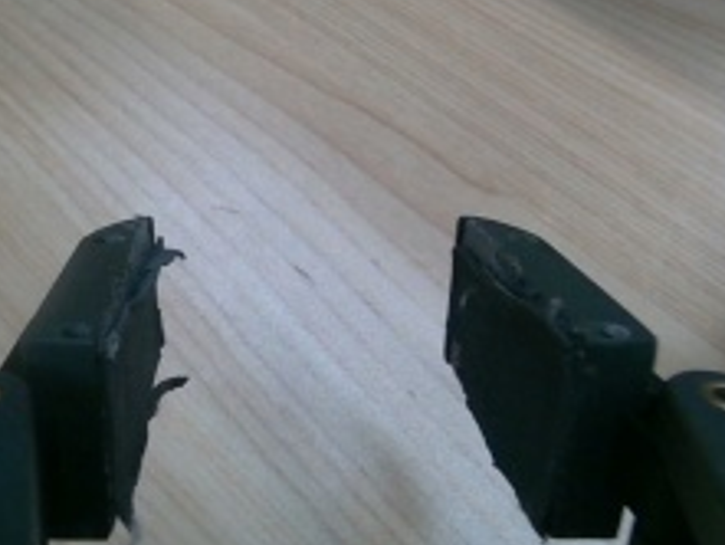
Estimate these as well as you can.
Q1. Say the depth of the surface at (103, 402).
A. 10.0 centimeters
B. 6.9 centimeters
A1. B

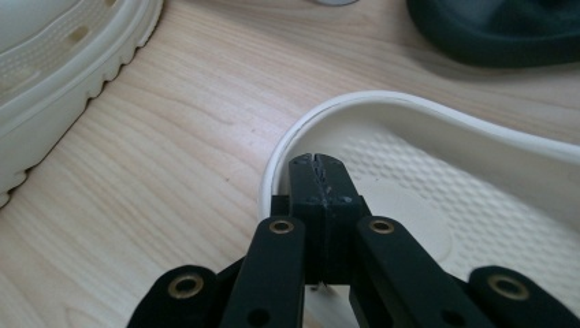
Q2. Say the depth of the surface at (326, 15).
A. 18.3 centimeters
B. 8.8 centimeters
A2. A

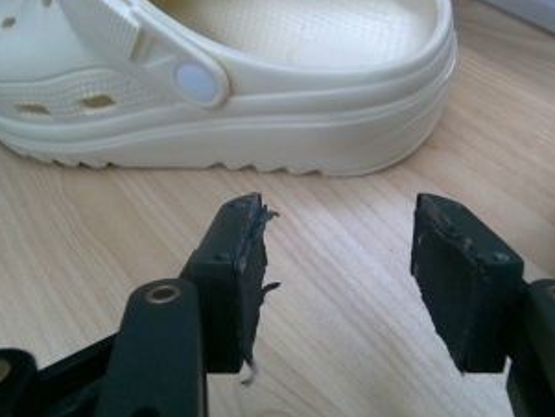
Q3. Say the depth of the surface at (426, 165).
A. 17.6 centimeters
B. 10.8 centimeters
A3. A

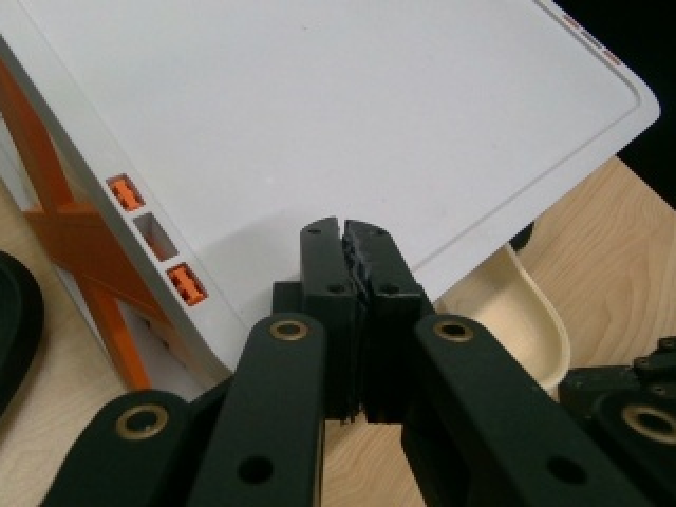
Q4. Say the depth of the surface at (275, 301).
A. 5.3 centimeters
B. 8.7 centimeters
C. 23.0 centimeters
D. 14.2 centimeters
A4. B

